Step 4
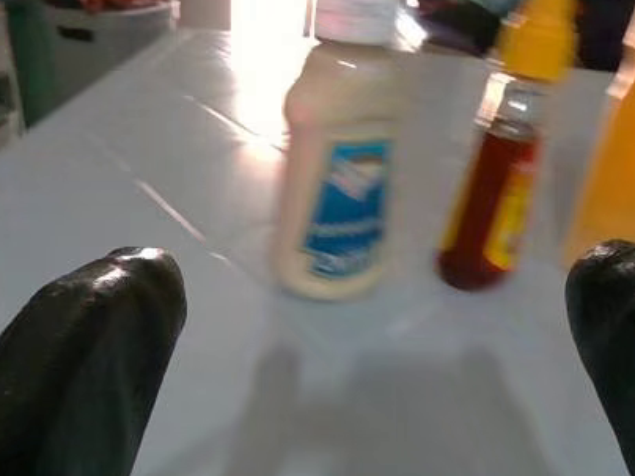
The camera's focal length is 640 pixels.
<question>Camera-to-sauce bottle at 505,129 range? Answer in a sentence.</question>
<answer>In this image, the depth of the sauce bottle at 505,129 is roughly 29.2 centimeters.</answer>
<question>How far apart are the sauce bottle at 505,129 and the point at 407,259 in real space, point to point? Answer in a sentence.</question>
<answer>The distance from the sauce bottle at 505,129 to the point at 407,259 is 9.8 centimeters.</answer>
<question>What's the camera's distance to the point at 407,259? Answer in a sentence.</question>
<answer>From the lens, the point at 407,259 is about 35.9 centimeters away.</answer>
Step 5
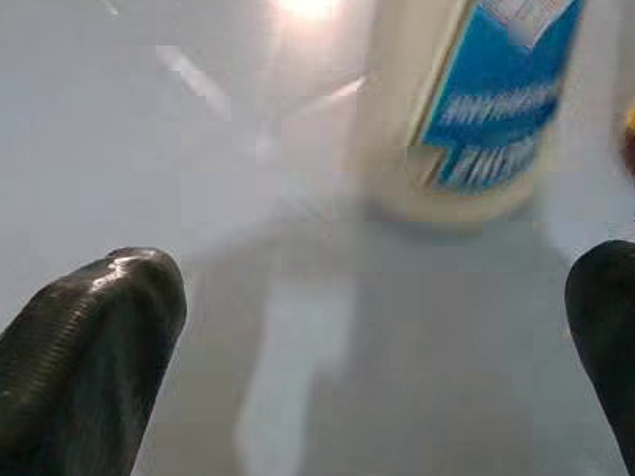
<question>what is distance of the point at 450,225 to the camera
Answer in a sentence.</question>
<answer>The range from the camera to the point at 450,225 is 16.7 centimeters.</answer>
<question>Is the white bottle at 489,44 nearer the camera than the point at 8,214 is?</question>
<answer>Yes.</answer>
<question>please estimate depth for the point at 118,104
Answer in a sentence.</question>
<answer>The distance between the lens and the point at 118,104 is 23.1 centimeters.</answer>
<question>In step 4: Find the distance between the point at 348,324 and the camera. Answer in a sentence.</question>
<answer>The depth of the point at 348,324 is 30.1 centimeters.</answer>
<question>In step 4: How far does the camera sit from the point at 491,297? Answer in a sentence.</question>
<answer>The point at 491,297 appears at a camera distance of 33.3 centimeters.</answer>
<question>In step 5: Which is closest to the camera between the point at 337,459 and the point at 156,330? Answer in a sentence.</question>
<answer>Between the point at 337,459 and the point at 156,330, the one closer to the camera is the point at 156,330.</answer>
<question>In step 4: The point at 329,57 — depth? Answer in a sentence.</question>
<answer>The camera's distance to the point at 329,57 comes out to 25.4 centimeters.</answer>
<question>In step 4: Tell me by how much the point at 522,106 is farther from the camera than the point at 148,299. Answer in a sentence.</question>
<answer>The depth of the point at 522,106 minus the depth of the point at 148,299 comes out to 20.1 centimeters.</answer>
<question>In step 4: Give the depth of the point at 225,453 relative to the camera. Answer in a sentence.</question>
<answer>Relative to the camera, the point at 225,453 sits at a depth of 22.8 centimeters.</answer>
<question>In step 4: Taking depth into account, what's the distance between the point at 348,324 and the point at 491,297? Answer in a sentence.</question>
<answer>The vector from the point at 348,324 to the point at 491,297 has a length of 8.3 centimeters.</answer>
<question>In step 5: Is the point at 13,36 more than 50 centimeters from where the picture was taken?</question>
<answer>No.</answer>
